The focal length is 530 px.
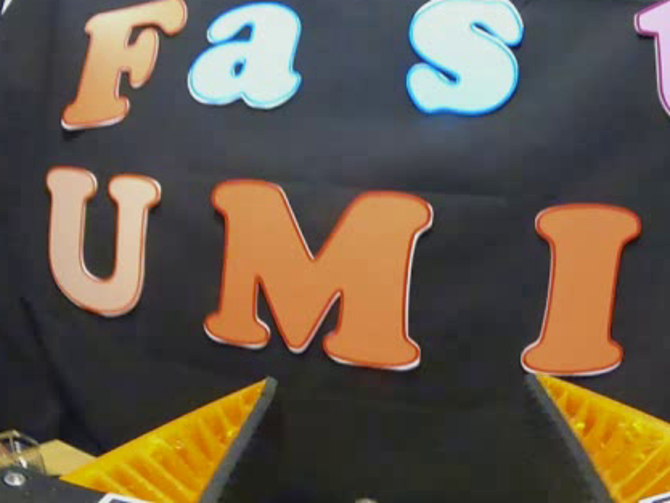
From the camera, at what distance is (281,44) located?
69.0 centimetres

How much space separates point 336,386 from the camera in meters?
0.72

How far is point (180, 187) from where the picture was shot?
73.3 centimetres

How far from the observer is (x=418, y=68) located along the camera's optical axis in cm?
63.2

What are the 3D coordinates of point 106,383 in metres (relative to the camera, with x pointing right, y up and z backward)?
(-0.419, -0.291, -0.857)

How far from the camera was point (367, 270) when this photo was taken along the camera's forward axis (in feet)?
2.19

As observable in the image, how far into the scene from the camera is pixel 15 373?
3.083ft

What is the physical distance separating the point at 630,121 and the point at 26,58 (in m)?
1.08

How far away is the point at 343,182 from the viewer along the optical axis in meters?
0.66

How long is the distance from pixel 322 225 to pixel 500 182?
0.24 meters

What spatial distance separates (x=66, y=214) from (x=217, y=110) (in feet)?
1.16

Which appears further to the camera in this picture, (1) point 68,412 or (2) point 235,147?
(1) point 68,412

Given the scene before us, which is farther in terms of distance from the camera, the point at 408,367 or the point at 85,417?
the point at 85,417

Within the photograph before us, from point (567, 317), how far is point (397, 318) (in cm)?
22.4

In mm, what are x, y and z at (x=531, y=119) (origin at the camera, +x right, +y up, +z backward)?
(248, 184, -595)

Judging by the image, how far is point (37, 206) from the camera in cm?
83.1

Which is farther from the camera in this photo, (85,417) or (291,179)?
(85,417)
